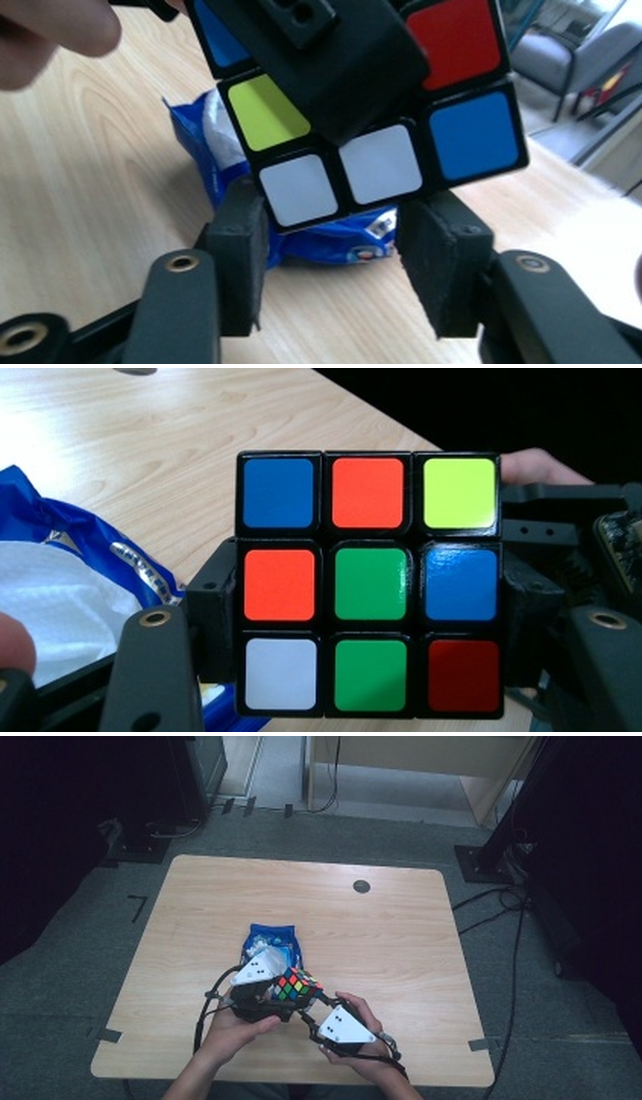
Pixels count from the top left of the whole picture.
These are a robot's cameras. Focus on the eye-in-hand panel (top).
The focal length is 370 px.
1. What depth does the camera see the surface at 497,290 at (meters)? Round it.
0.08 m
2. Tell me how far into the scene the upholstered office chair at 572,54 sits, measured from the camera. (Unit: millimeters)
2867 mm
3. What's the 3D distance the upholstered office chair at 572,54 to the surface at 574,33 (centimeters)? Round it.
110 cm
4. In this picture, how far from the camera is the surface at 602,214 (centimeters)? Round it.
39 cm
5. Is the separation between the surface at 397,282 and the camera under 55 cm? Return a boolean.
true
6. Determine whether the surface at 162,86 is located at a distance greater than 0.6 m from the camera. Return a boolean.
false
